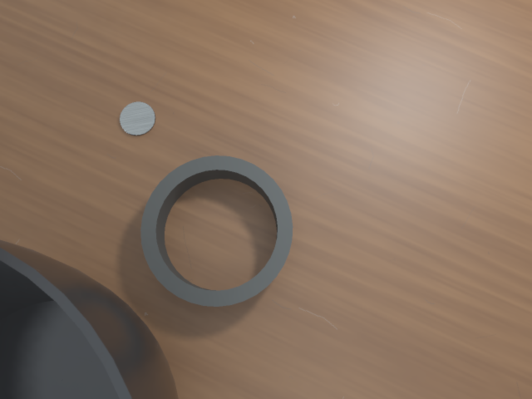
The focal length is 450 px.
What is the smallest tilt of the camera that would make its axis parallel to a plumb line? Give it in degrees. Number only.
11
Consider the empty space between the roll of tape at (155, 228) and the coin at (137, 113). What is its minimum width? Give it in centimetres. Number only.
4.2
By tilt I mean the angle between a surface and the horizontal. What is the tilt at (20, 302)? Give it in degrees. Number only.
70
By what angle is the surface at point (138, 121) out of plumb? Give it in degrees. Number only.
90
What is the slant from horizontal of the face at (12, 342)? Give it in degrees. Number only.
0
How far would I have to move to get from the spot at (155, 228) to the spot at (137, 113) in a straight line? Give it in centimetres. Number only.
9.0
